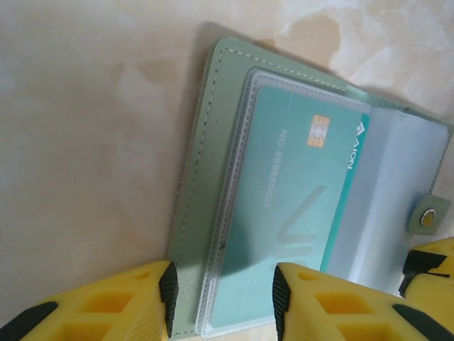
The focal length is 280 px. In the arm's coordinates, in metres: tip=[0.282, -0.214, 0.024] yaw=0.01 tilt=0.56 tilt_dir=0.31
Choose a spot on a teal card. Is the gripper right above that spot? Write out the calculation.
Teal card: at (298, 213)
Where the gripper would land: (218, 268)
Error right in the image ≈ 0.033 m
Error up in the image ≈ 0.015 m
Image right, in the arm's axes = (cos(yaw), sin(yaw)) = (cos(0.01), sin(0.01)) = (1.000, 0.010)
Image up, in the arm's axes = (-sin(yaw), cos(yaw)) = (-0.010, 1.000)
Move = error right · image right + error up · image up = 0.033 · (1.000, 0.010) + 0.015 · (-0.010, 1.000) = (0.033, 0.015) m
New position = tip + move = (0.282, -0.214) + (0.033, 0.015) = (0.315, -0.199) m
Distance to move = √(0.033² + 0.015²) = 0.036 m
Lined up (within 0.02 m)? 0.036 ≥ 0.02, so no
